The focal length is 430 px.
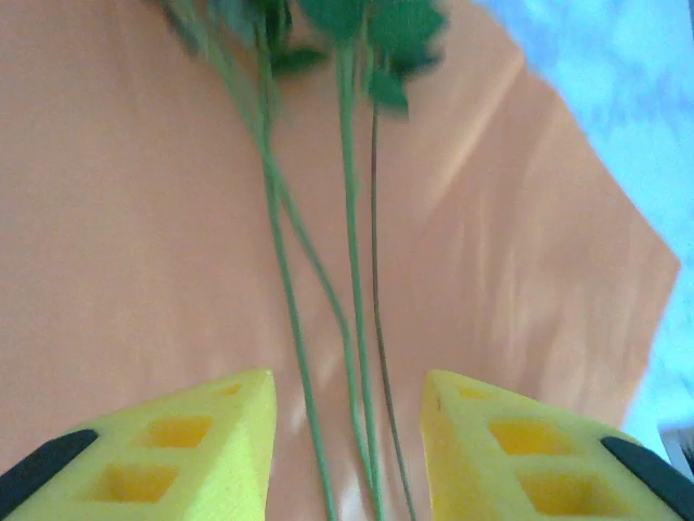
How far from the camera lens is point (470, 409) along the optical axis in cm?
7.2

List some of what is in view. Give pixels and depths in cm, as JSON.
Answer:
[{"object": "flowers", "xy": [349, 217], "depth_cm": 28.5}]

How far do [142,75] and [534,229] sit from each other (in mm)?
308

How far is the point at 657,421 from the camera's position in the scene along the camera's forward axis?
413 mm

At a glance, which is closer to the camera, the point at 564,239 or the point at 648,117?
the point at 564,239

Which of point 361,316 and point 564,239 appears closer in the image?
point 361,316

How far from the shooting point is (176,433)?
7.3 cm

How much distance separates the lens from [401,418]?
293 millimetres

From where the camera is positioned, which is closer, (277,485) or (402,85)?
(277,485)

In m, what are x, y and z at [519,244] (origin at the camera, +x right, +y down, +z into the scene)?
(0.144, -0.011, 0.349)

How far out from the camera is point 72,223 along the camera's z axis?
0.219 metres

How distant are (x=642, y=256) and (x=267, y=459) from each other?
1.490 feet

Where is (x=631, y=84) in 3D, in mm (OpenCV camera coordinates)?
(291, -177, 427)

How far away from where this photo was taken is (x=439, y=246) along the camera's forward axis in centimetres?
31.5

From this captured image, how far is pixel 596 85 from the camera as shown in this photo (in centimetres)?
40.4

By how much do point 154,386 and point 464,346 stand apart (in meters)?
0.213

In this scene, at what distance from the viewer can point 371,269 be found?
0.290m

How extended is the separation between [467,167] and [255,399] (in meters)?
0.292
